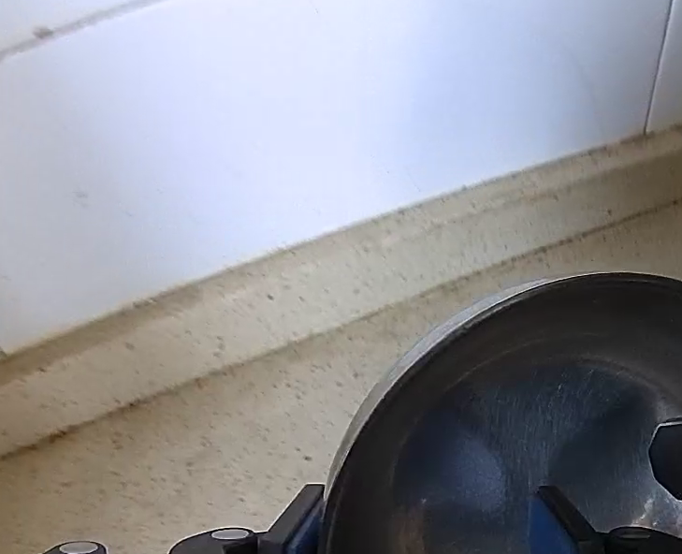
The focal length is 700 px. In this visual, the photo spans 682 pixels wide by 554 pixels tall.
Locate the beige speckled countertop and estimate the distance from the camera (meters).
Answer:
(115, 457), 0.291 meters

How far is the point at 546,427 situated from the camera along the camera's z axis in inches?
5.86

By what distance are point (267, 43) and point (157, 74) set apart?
0.129 feet

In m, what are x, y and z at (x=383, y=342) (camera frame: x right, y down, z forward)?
(0.019, 0.030, 0.318)

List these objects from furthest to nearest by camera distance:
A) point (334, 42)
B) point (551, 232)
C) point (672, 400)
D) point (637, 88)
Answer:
1. point (551, 232)
2. point (637, 88)
3. point (334, 42)
4. point (672, 400)

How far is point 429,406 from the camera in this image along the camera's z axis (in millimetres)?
140

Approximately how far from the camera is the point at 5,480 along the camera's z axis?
287mm

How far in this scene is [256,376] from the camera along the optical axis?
12.29 inches

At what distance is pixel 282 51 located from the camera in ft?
0.788

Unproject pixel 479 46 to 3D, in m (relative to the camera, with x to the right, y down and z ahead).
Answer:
(0.053, -0.094, 0.267)

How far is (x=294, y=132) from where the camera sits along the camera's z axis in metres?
0.265

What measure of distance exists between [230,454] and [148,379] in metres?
0.051

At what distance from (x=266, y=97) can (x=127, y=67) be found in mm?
54

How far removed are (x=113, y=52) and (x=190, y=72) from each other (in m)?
0.029

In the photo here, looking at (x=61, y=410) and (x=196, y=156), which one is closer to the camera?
(x=196, y=156)

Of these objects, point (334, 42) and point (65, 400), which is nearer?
point (334, 42)

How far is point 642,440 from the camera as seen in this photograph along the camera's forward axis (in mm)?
146

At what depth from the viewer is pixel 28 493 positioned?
28.1cm
